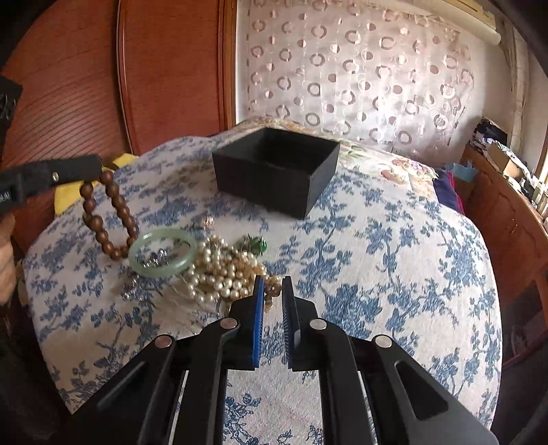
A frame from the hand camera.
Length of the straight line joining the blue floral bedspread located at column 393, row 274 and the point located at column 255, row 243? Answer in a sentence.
The 3D distance between the blue floral bedspread located at column 393, row 274 and the point located at column 255, row 243 comes to 0.141 m.

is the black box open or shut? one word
open

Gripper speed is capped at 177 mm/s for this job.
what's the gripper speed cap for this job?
177 mm/s

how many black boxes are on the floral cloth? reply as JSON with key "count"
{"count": 1}

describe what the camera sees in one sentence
A gripper over a table or bed covered in blue and white floral cloth, with a black open box, a pale green ring, a pile of pale beads and a string of brown beads hanging from another gripper at the left.

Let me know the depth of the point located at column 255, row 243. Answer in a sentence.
By my estimate, the point located at column 255, row 243 is 0.198 m from the camera.

